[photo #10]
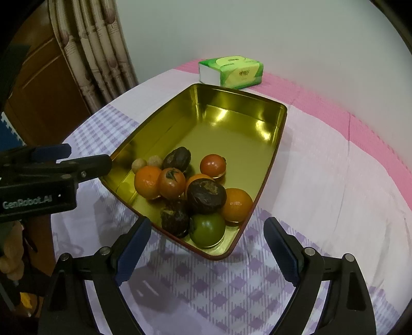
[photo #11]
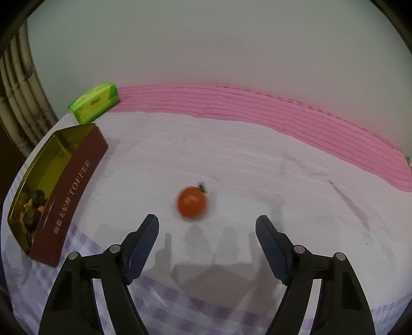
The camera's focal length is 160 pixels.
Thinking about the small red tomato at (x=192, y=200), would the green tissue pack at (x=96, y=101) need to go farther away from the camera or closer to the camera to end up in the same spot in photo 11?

Closer

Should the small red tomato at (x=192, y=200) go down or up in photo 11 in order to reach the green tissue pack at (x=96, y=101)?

Up

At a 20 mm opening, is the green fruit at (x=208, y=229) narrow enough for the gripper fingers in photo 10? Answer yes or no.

No

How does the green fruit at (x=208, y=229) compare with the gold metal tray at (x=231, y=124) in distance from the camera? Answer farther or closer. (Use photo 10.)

Closer

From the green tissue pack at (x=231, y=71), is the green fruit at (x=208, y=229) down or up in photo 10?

Down

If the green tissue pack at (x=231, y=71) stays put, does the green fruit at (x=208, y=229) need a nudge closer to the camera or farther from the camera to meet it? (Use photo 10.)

Farther

